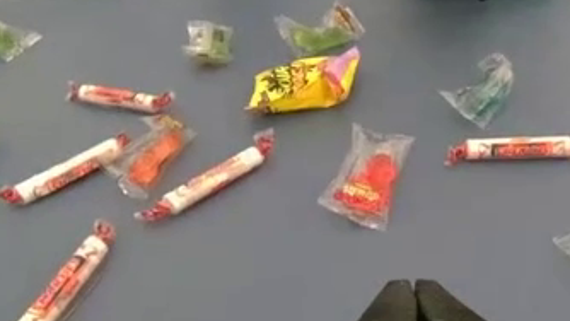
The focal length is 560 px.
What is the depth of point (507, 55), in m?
0.426
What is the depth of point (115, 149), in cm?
34.0
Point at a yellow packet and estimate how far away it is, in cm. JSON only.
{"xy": [306, 84], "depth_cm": 37.0}
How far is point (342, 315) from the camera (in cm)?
25.2
